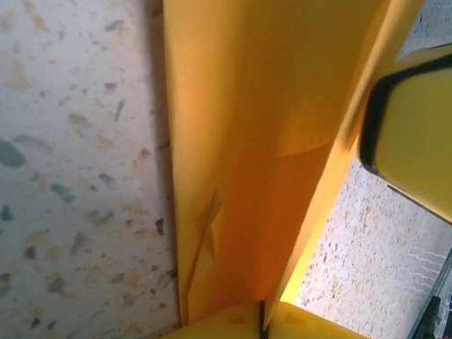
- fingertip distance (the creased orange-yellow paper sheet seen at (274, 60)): 0.065 meters
